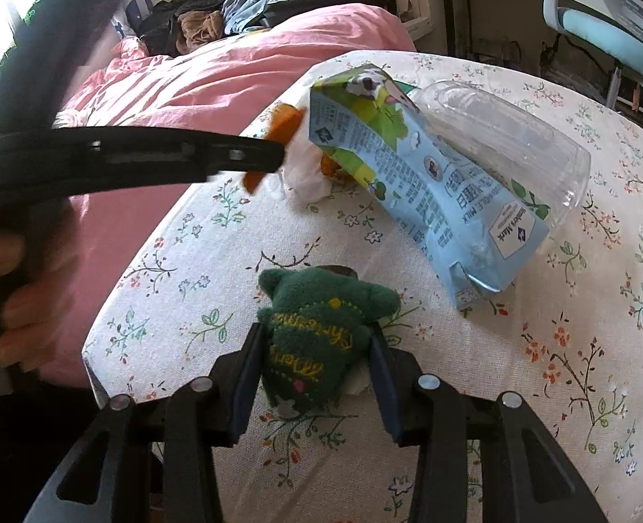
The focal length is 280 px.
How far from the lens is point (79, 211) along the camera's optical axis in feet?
0.751

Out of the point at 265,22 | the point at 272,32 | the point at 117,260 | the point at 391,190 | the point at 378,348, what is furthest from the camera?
the point at 265,22

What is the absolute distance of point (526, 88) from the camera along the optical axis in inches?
8.64

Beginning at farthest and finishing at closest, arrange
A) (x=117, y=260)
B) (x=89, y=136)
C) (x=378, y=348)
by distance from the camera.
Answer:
(x=117, y=260) → (x=378, y=348) → (x=89, y=136)

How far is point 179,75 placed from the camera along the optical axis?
0.369m

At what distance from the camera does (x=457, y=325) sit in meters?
0.119

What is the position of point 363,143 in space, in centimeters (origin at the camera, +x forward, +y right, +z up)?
(12.5, 2.0, 5.6)

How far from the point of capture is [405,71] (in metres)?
0.272

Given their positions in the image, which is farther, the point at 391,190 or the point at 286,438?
the point at 391,190

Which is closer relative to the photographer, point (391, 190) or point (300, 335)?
point (300, 335)

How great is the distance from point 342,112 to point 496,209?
81 millimetres

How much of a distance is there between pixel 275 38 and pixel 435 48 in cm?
73.6

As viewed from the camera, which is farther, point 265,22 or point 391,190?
point 265,22

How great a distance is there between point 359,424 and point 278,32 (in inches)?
22.01

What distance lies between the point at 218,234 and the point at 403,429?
163 millimetres

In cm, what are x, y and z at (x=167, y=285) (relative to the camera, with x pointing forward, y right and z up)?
(16.6, -10.1, -1.6)

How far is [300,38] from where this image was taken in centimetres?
35.4

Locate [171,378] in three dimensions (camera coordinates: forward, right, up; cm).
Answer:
(12.9, -8.1, -6.4)

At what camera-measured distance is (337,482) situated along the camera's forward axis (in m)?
0.090

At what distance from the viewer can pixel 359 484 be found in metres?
0.088

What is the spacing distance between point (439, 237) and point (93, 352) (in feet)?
0.761

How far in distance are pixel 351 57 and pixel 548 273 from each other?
35.5cm

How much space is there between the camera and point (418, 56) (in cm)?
28.9
